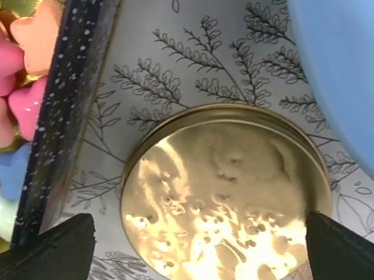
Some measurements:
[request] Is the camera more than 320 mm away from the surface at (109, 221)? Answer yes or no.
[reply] No.
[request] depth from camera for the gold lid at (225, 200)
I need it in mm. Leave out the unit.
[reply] 139
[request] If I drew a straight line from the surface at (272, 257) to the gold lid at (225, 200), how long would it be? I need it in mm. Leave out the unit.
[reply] 32
